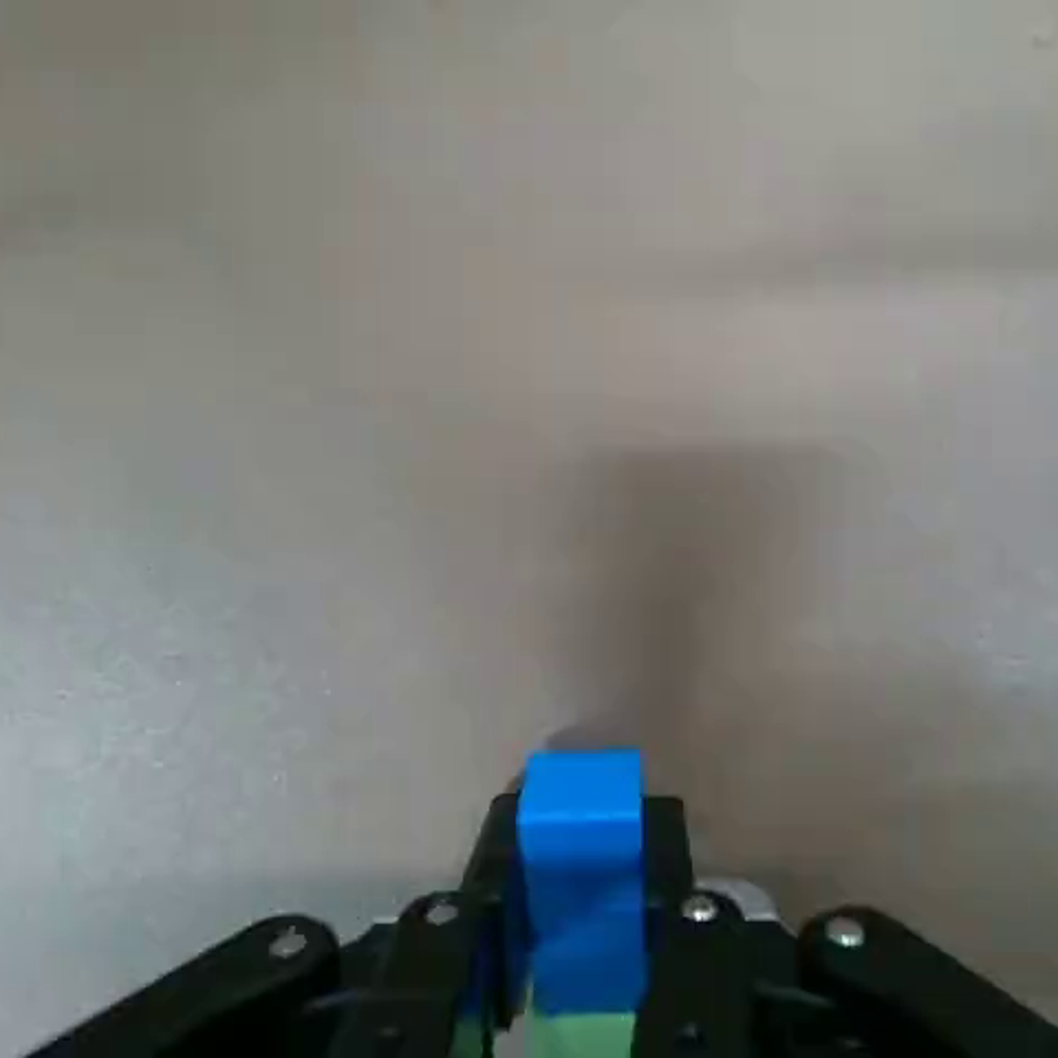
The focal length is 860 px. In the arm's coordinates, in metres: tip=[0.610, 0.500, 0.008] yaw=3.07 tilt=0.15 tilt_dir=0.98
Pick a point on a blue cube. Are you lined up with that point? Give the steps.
Blue cube: pixel (585, 869)
Where the gripper would land: (595, 831)
Error right in the picture ≈ 0.001 m
Error up in the picture ≈ 0.011 m (as if seen from straight overhead; perspective puts the point's pixel below the landing spot)
Picture right, in the arm's axes = (cos(yaw), sin(yaw)) = (cos(3.07), sin(3.07)) = (-0.997, 0.072)
Picture up, in the arm's axes = (-sin(yaw), cos(yaw)) = (-0.072, -0.997)
Move = error right × picture right + error up × picture up = 0.001 × (-0.997, 0.072) + 0.011 × (-0.072, -0.997) = (-0.002, -0.011) m
Target = tip + move = (0.610, 0.500) + (-0.002, -0.011) = (0.608, 0.489) m
Length of the move = √((-0.002)² + (-0.011)²) = 0.011 m
Lined up (within 0.02 m)? 0.011 < 0.02, so yes
